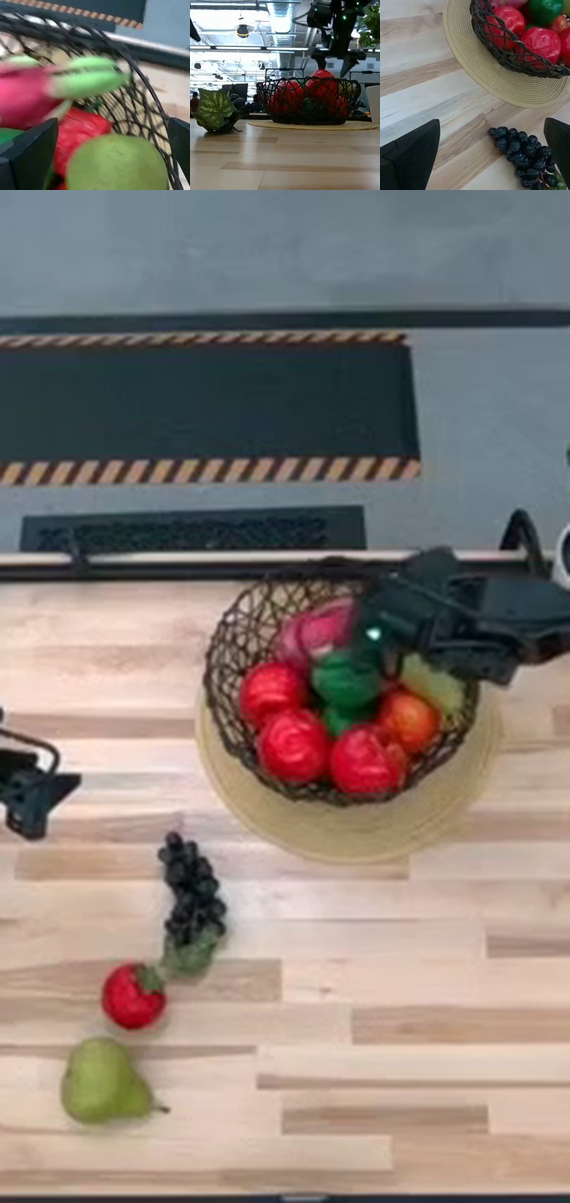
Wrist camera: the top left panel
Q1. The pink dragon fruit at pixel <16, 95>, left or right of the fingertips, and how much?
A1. Just about 82 mm to the left.

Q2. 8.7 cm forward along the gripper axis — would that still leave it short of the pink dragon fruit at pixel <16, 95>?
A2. no

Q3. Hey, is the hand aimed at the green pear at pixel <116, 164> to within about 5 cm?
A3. yes

